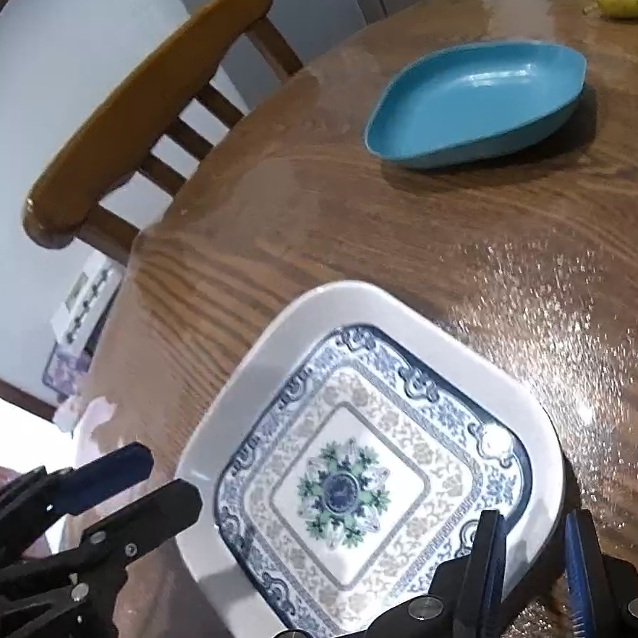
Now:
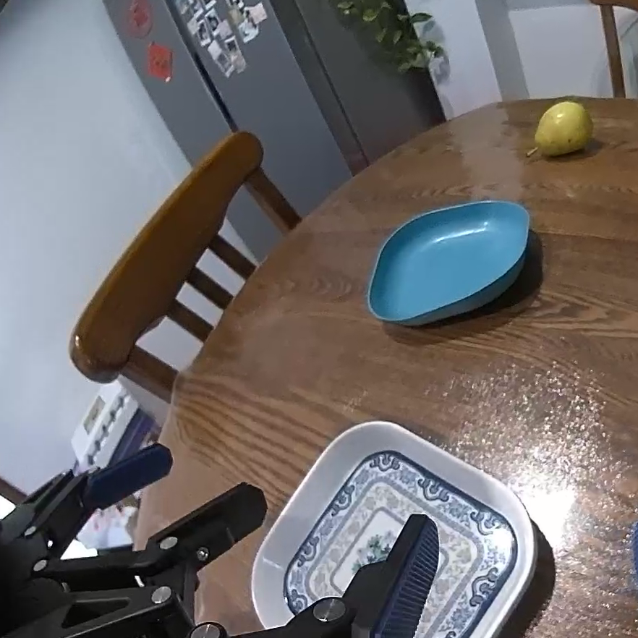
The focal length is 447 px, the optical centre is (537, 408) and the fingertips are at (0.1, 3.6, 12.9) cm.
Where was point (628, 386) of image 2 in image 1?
out of view
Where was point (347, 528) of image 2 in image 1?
[297, 428]
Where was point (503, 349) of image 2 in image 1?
[535, 207]
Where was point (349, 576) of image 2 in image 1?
[294, 496]
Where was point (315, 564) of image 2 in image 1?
[253, 474]
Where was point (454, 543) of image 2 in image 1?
[440, 466]
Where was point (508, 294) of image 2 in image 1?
[549, 142]
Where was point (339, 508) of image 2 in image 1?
[289, 400]
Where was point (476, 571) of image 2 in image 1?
[468, 510]
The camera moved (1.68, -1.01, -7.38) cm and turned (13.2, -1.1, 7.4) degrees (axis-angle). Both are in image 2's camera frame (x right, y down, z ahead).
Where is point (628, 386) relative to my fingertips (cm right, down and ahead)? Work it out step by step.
Match in image 1: out of view, so can't triangulate
Depth by eye ~ 26.4 cm
Right of the camera = (x - centre x) * depth / focal length = (628 - 537) * 26.4 / 447 = 5.4 cm
Down from the camera = (y - centre y) * depth / focal length = (386 - 408) * 26.4 / 447 = -1.3 cm
Offset = (right, down, depth) - fingertips = (5.4, -1.3, 26.4) - (0.1, 3.6, 12.9) = (5.3, -4.9, 13.5) cm
Between the fingers? no
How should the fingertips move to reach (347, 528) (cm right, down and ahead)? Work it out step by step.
Match in image 1: (297, 428)
Lens distortion: large, but it mostly cancels out here
Without the rotation = (297, 428) rotated by (-13.2, 1.1, -7.4) degrees = (309, 565)
Parallax in x = 309 - 347 = -38 px
Pixels from centre = 309 - 537 = -228 px
Depth = (focal length * move right - pixels from centre * move ahead) / parallax = (447 * 1.68 - (-228) * (-7.38)) / (-38) = (750.96 - 1682.64) / (-38) = -931.68 / (-38) = 24.5 cm
Right of the camera ~ -11.4 cm
Down from the camera ~ 7.2 cm
Offset = (right, down, depth) - fingertips = (-11.4, 7.2, 24.5) - (0.1, 3.6, 12.9) = (-11.5, 3.6, 11.6) cm
Between the fingers? no
